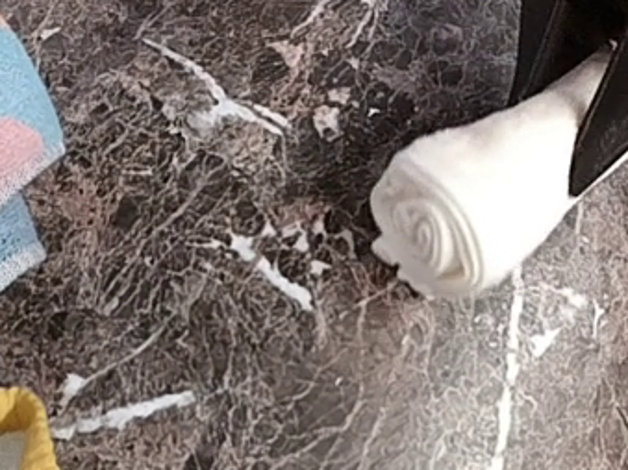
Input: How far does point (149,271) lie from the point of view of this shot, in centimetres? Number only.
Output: 21.9
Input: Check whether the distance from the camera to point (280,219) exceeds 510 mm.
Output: No.
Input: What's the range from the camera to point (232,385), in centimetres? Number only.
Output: 21.5
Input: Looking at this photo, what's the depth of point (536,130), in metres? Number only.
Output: 0.219
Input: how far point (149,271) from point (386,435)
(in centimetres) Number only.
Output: 10.5
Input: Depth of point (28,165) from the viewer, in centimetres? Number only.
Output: 18.2
